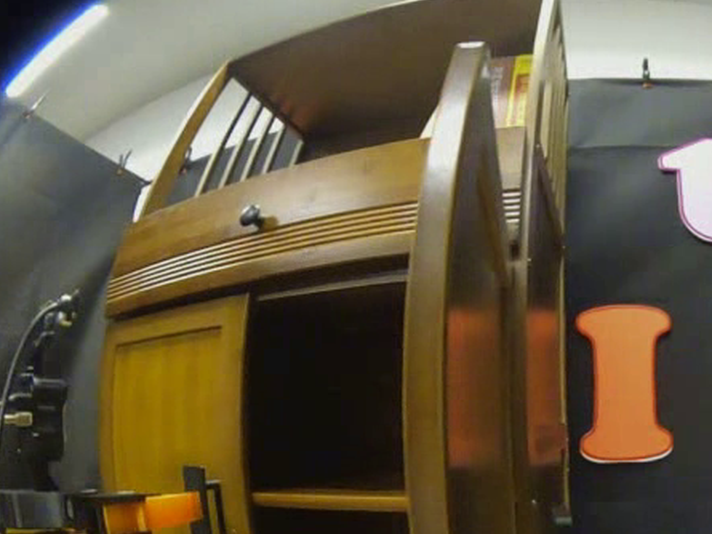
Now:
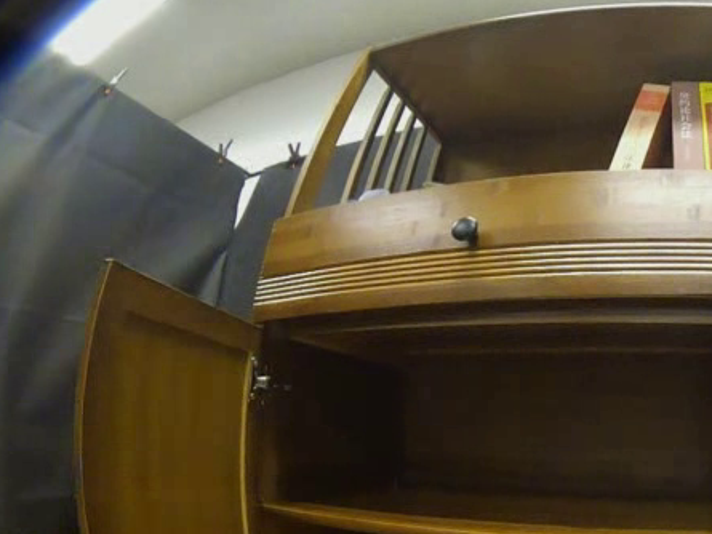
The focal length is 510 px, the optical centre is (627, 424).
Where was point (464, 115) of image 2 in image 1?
[317, 110]
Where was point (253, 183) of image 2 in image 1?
[148, 189]
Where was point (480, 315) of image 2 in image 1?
[260, 291]
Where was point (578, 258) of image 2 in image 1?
[334, 228]
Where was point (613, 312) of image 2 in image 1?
[362, 275]
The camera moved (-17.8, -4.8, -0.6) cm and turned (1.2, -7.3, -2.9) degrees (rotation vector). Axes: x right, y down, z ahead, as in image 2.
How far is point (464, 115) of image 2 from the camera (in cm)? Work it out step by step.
Match in image 1: (317, 110)
Lens distortion: too large to triangulate
Depth ≈ 84.9 cm
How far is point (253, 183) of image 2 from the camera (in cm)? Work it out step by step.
Match in image 1: (148, 189)
Lens distortion: too large to triangulate
Depth ≈ 105.0 cm
